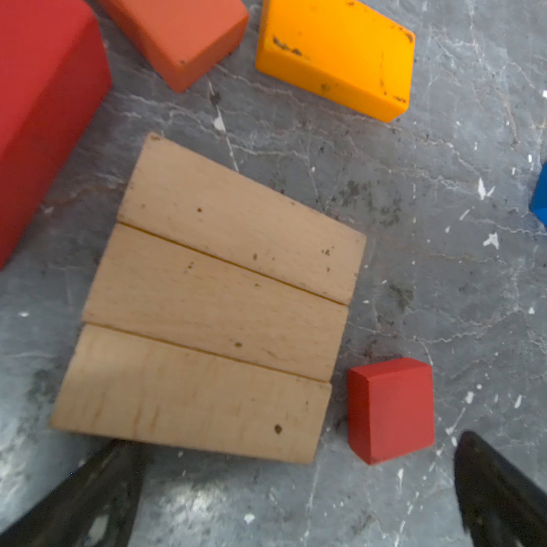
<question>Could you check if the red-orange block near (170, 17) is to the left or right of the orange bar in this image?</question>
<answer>left</answer>
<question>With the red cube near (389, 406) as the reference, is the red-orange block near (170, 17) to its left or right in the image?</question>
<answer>left</answer>
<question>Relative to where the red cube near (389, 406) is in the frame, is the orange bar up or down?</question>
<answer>up</answer>
